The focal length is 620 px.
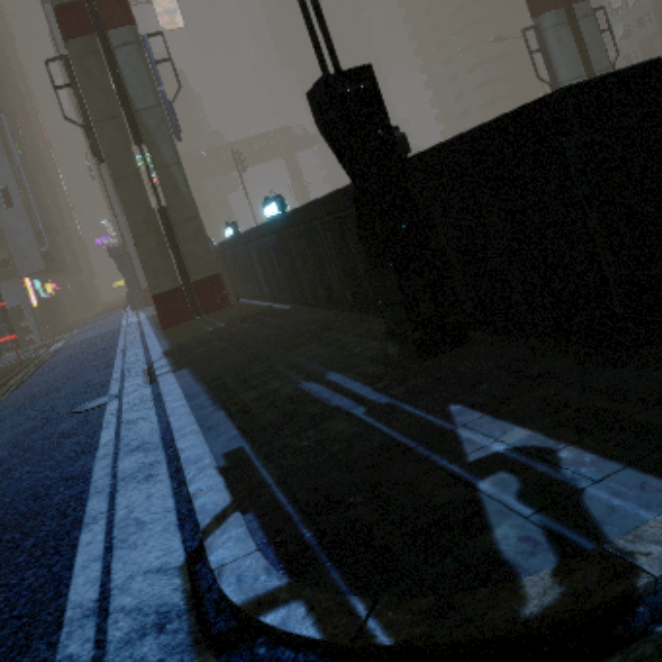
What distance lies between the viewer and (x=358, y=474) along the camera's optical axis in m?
4.26

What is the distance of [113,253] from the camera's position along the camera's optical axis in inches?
1355

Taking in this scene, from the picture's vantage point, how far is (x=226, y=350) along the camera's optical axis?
10.9 metres

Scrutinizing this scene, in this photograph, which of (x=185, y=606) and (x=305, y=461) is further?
(x=305, y=461)

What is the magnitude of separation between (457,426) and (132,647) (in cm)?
245

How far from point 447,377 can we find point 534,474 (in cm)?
209

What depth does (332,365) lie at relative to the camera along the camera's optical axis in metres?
7.35

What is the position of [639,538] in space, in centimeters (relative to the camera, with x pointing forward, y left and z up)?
(279, -123, -81)

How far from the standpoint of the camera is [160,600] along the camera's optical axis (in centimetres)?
349

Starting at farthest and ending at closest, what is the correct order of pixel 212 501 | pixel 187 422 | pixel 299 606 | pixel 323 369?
pixel 323 369 > pixel 187 422 > pixel 212 501 > pixel 299 606

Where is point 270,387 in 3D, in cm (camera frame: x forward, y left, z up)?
(730, 73, -61)

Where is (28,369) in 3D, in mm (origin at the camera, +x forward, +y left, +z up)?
(20357, 10246, -1254)

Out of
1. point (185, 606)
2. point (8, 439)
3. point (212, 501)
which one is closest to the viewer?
point (185, 606)

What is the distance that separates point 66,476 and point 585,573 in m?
5.24

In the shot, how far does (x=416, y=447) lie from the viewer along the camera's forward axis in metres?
4.39

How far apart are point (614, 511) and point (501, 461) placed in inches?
33.0

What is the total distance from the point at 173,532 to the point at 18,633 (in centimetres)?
107

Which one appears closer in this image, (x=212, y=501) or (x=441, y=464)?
(x=441, y=464)

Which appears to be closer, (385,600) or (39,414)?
(385,600)

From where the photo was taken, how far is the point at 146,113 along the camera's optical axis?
17513 millimetres

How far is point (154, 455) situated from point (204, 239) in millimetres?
12998

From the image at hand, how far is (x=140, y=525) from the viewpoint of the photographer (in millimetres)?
4555

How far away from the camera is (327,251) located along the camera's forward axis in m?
10.3
